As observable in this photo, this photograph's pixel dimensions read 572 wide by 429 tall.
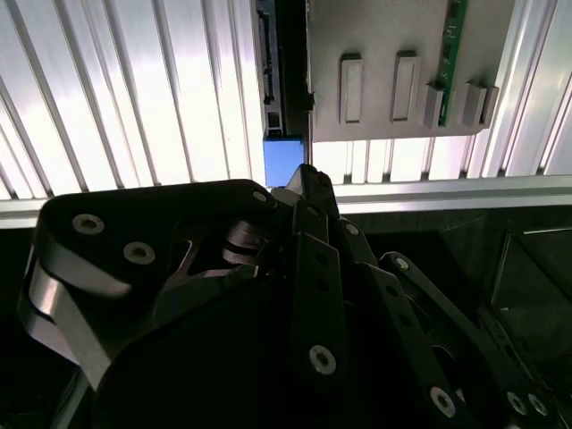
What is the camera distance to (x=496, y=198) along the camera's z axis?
0.37m

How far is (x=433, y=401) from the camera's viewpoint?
0.07 m

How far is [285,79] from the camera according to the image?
166mm

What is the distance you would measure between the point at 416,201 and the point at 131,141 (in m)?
0.30

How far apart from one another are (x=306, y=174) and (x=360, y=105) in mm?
188

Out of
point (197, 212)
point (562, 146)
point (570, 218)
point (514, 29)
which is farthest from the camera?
point (570, 218)

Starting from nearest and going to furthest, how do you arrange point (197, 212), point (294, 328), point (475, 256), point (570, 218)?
point (294, 328), point (197, 212), point (570, 218), point (475, 256)

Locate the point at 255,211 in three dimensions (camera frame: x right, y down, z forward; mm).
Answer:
(-9, 0, 107)

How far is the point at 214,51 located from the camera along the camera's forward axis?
0.30 m

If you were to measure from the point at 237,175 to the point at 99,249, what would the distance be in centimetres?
29.9

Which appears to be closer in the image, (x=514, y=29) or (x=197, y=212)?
(x=197, y=212)

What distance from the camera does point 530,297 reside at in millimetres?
1370

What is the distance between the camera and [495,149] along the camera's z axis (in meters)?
0.34

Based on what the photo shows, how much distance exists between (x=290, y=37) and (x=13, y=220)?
39.6 cm

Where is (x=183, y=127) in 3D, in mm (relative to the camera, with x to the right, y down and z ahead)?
(-98, -82, 338)

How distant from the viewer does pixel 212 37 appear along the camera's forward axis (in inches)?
11.64

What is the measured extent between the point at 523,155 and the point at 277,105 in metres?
0.30

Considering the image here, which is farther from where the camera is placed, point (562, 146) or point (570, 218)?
point (570, 218)

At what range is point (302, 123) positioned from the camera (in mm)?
177

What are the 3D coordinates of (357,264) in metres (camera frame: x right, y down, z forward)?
(0.021, 0.015, 0.104)

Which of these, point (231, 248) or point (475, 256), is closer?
point (231, 248)

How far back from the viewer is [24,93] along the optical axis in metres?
0.32
